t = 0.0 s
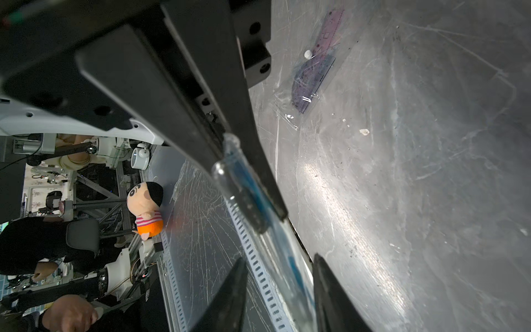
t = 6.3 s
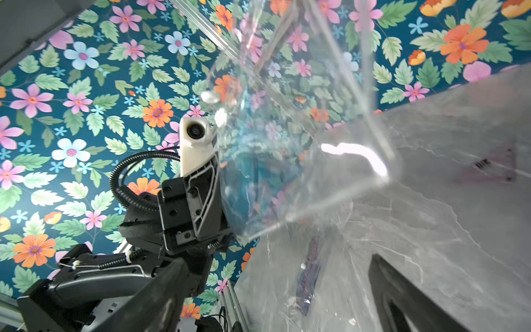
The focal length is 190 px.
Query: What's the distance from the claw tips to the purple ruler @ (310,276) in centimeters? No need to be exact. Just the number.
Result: 42
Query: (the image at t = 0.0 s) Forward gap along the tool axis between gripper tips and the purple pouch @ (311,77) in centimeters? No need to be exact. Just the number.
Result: 30
